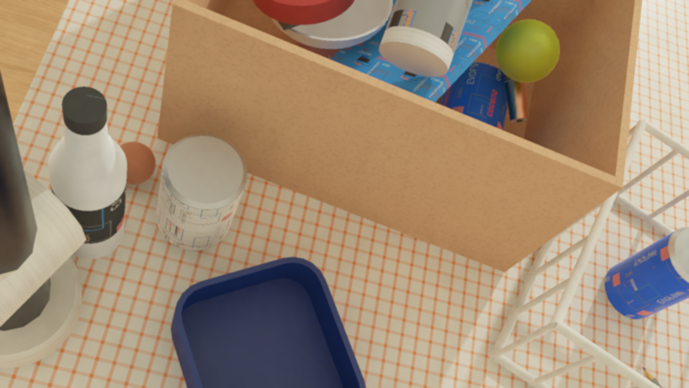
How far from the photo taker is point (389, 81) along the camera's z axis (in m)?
0.728

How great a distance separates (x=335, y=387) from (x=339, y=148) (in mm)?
228

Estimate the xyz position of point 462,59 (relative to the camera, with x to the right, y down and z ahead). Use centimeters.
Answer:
(11.2, -12.7, 71.7)

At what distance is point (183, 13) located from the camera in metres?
0.599

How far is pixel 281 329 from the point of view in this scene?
73.2 cm

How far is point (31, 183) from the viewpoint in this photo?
21.28 inches

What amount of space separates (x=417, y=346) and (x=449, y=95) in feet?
0.912

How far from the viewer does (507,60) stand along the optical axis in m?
0.788

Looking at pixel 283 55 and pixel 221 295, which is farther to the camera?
pixel 221 295

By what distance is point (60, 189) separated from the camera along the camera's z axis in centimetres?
59.0

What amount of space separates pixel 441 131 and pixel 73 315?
355 millimetres

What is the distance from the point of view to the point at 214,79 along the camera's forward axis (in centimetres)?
66.6

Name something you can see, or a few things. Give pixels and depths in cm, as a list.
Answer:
- battery [516,100]: 83.2 cm
- ball [138,162]: 72.3 cm
- can [199,191]: 65.2 cm
- bottle [90,172]: 57.5 cm

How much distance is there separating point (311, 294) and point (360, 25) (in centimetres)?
29.0

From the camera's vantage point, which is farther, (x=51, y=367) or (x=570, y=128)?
(x=570, y=128)

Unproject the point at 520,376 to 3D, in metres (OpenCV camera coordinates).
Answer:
(0.181, 0.186, 0.774)

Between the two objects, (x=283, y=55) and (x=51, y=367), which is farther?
(x=51, y=367)

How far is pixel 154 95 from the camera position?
804mm
